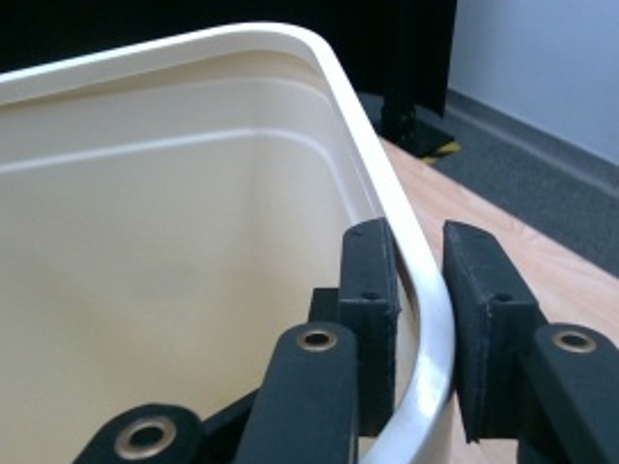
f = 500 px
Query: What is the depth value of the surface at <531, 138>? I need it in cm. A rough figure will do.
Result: 169
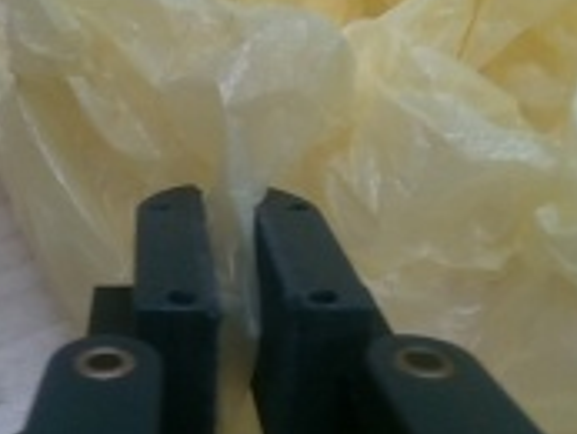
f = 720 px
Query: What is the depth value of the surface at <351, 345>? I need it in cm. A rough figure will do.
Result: 8
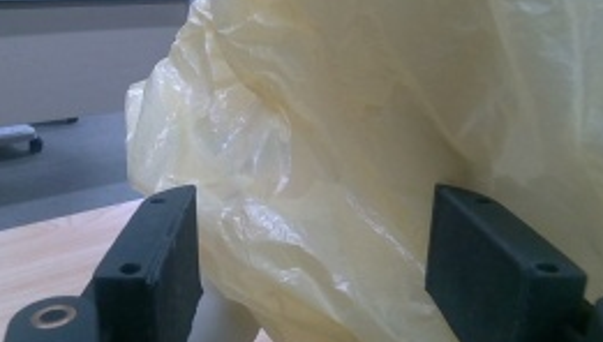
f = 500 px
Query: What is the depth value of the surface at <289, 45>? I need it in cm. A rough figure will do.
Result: 13
